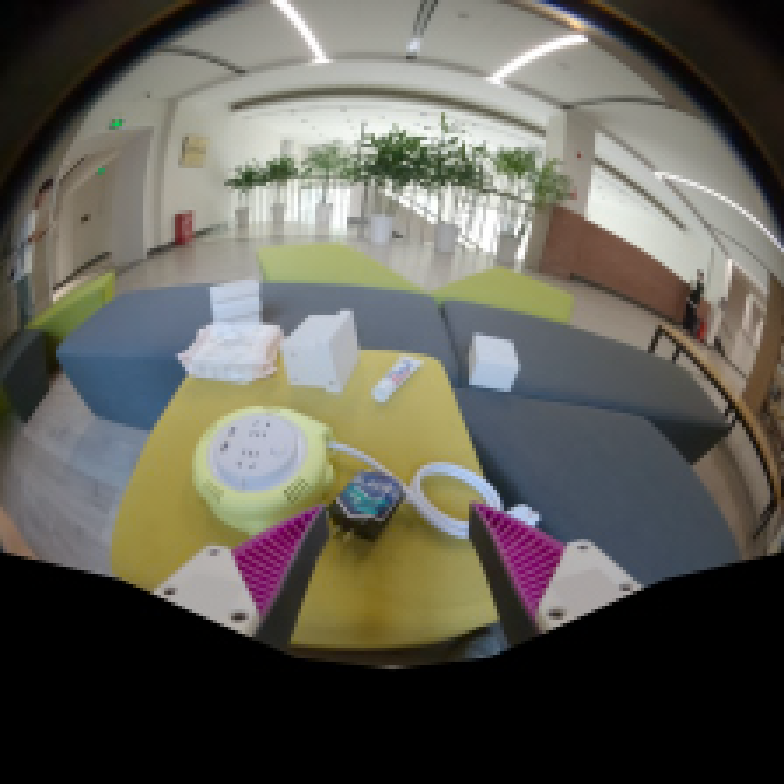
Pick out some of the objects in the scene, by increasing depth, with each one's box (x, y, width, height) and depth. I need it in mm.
- white coiled cable: [329, 441, 175, 98], 269 mm
- white box: [280, 312, 80, 80], 377 mm
- white tissue pack: [178, 322, 106, 63], 394 mm
- white tube: [371, 357, 49, 45], 450 mm
- white box: [469, 332, 49, 60], 520 mm
- white box: [210, 280, 52, 42], 551 mm
- lime green bench: [259, 242, 165, 52], 1148 mm
- lime green bench: [430, 270, 144, 56], 1156 mm
- green potted plant: [350, 126, 74, 119], 3027 mm
- green potted plant: [420, 116, 66, 136], 3101 mm
- green potted plant: [494, 147, 76, 119], 3300 mm
- red fire extinguisher box: [175, 210, 17, 35], 3526 mm
- green potted plant: [224, 161, 38, 67], 4405 mm
- green potted plant: [262, 154, 36, 70], 4412 mm
- green potted plant: [301, 140, 49, 84], 4580 mm

